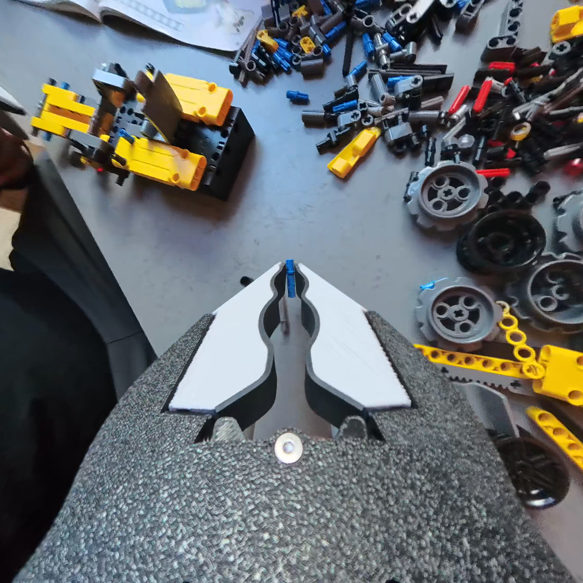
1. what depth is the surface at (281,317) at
Approximately 6.5 inches
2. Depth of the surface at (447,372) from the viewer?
Approximately 5.2 inches
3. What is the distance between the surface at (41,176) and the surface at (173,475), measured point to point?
Approximately 16.7 inches
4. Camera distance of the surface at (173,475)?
Approximately 1.9 inches
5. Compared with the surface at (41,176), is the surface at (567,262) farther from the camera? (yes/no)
No
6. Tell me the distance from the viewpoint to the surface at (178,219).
Approximately 7.8 inches
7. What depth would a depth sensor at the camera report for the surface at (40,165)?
Approximately 11.9 inches
